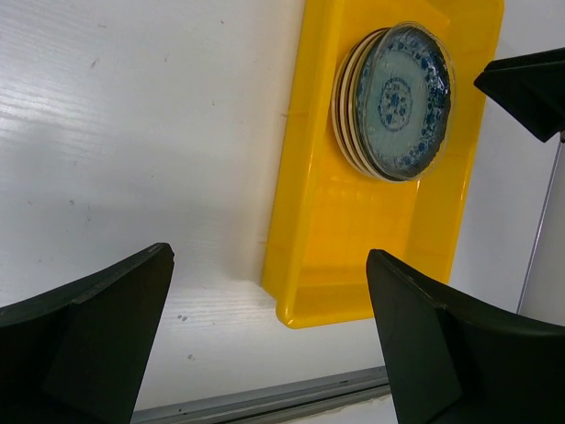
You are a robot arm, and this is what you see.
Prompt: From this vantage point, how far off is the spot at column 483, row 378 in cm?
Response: 6.3 cm

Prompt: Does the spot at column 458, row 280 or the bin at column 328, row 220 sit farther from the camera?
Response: the spot at column 458, row 280

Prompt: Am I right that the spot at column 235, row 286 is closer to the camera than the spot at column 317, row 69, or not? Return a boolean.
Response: false

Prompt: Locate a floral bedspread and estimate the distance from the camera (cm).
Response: I can't tell, because I don't see any floral bedspread.

